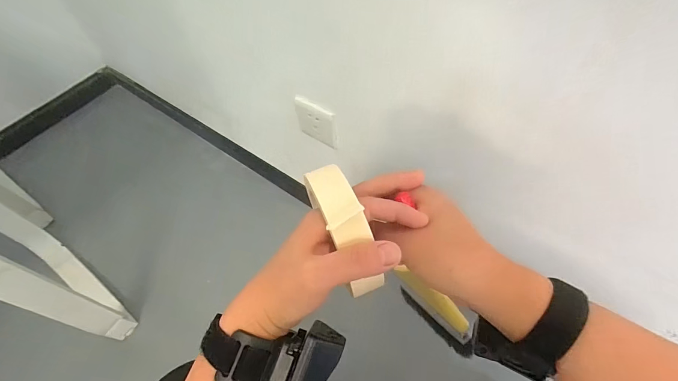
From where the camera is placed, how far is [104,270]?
38.87 inches

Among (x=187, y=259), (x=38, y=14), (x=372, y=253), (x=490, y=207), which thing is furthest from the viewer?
(x=38, y=14)

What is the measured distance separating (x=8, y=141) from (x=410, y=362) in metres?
1.326

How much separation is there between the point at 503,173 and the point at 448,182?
82mm

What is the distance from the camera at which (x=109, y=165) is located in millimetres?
1093

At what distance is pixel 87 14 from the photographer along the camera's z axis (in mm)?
1181

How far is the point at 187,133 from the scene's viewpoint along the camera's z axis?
1.060m

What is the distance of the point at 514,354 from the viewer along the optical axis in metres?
0.250

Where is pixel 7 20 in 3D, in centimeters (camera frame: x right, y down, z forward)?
(-106.6, -54.8, 108.8)

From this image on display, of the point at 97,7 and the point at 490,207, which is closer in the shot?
the point at 490,207

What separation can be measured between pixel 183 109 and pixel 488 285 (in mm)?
1051

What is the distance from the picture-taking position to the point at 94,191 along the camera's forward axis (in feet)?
3.416

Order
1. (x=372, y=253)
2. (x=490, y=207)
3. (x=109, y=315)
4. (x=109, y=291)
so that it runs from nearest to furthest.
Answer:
1. (x=372, y=253)
2. (x=490, y=207)
3. (x=109, y=315)
4. (x=109, y=291)

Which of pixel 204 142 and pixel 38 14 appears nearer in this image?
pixel 204 142

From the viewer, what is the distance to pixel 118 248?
103.7 cm

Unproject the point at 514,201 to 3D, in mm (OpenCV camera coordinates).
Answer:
(276, 17, 530)

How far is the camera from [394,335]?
2.330 feet

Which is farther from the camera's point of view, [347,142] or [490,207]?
[347,142]

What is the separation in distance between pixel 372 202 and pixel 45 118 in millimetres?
1338

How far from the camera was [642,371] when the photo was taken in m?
0.183

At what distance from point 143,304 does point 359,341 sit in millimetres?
543

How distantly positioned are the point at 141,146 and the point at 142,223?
0.257m

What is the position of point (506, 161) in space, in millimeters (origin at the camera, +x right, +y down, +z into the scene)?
(250, -43, 504)
